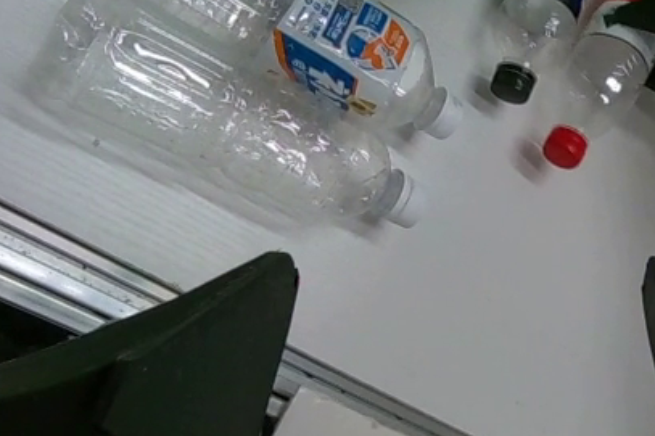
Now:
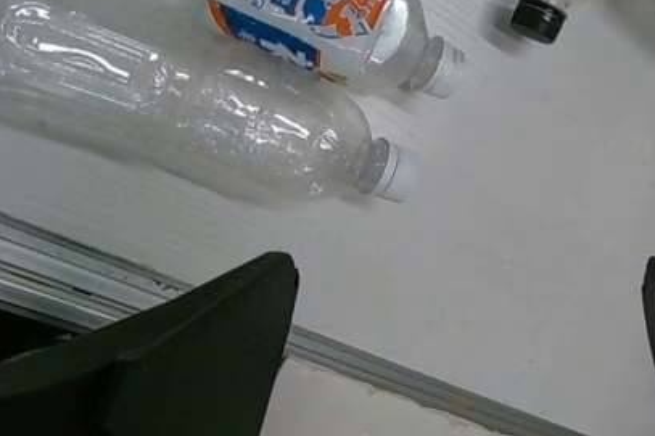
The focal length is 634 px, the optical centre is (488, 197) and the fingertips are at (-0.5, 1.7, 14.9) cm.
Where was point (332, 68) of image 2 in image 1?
[365, 96]
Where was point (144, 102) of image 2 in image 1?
[215, 108]
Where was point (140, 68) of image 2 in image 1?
[217, 79]
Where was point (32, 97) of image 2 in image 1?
[121, 100]
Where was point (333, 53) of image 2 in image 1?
[368, 83]
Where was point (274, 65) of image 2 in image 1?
[315, 94]
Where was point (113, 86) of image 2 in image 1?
[192, 92]
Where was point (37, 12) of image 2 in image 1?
[141, 24]
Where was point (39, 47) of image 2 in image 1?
[138, 53]
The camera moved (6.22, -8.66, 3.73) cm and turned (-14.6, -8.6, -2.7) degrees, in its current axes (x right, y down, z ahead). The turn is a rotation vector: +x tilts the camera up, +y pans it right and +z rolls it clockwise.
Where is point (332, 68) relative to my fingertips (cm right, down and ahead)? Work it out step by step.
In image 1: (365, 96)
Lens distortion: small
Corrected for the turn = (365, 96) rotated by (14.6, 8.6, 2.7) degrees = (466, -81)
Shift in y = -81 - 68 = -149 px
Pixels from centre = -81 - 197 = -278 px
Depth = (focal length × move down - pixels from centre × move ahead) / shift = (634 × (-8.66) - (-278) × 3.73) / (-149) = (-5490.44 - (-1036.94)) / (-149) = -4453.5 / (-149) = 29.9 cm
Right of the camera = (x - centre x) × depth / focal length = (332 - 488) × 29.9 / 634 = -7.4 cm
Down from the camera = (y - centre y) × depth / focal length = (68 - 197) × 29.9 / 634 = -6.1 cm
Offset = (right, down, depth) - fingertips = (-7.4, -6.1, 29.9) - (-0.5, 1.7, 14.9) = (-6.9, -7.8, 15.0) cm
Between the fingers? no
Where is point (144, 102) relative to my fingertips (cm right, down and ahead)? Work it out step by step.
In image 1: (215, 108)
Lens distortion: small
Corrected for the turn = (215, 108) rotated by (14.6, 8.6, 2.7) degrees = (315, -69)
Shift in x = 315 - 144 = 171 px
Pixels from centre = 315 - 488 = -173 px
Depth = (focal length × move right - pixels from centre × move ahead) / shift = (634 × 6.22 - (-173) × 3.73) / 171 = (3943.48 - (-645.29)) / 171 = 4588.77 / 171 = 26.8 cm
Right of the camera ≈ -14.7 cm
Down from the camera ≈ -4.1 cm
Offset = (right, down, depth) - fingertips = (-14.7, -4.1, 26.8) - (-0.5, 1.7, 14.9) = (-14.2, -5.8, 11.9) cm
Between the fingers? no
